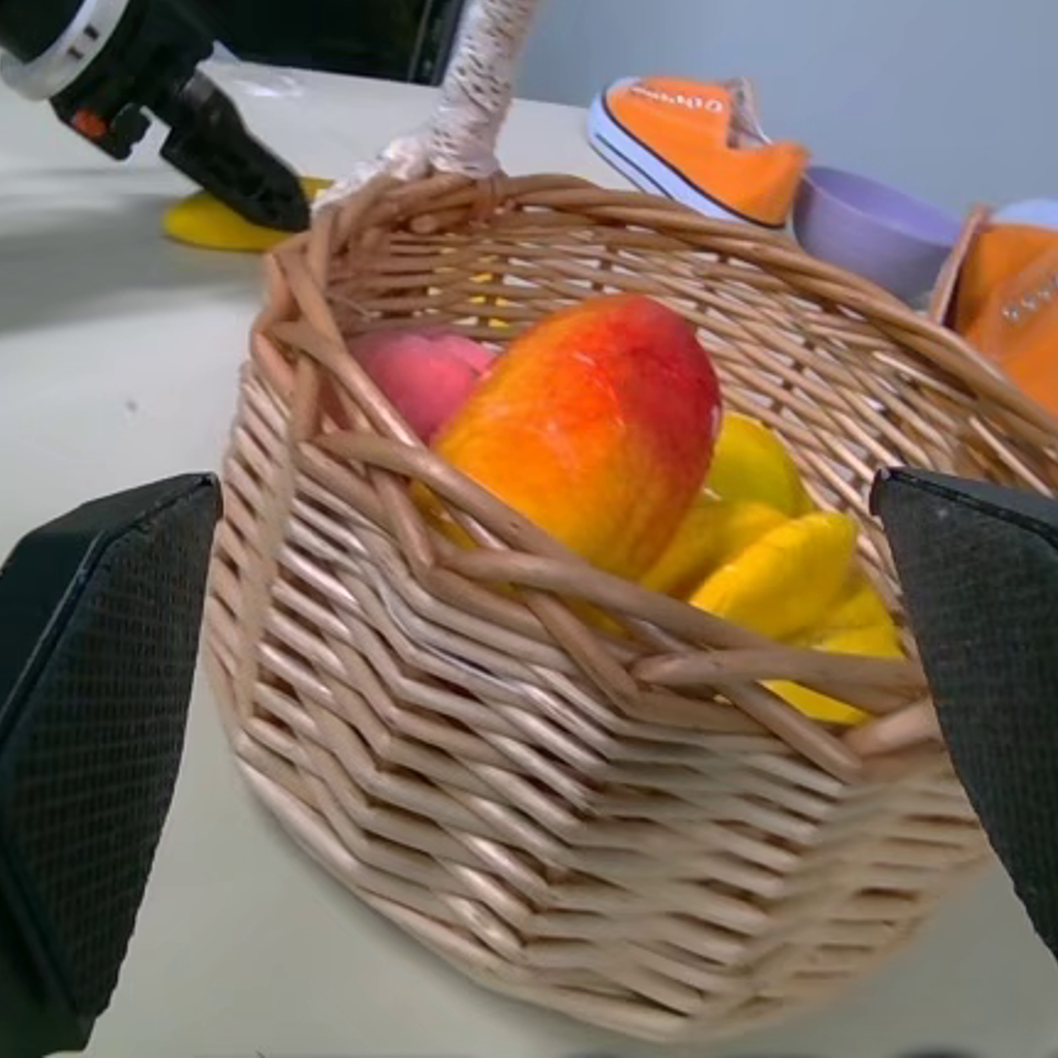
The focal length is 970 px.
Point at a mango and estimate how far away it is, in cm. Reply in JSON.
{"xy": [578, 423], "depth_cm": 18.2}
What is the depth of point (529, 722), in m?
0.149
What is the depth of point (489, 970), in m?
0.177
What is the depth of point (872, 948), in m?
0.177
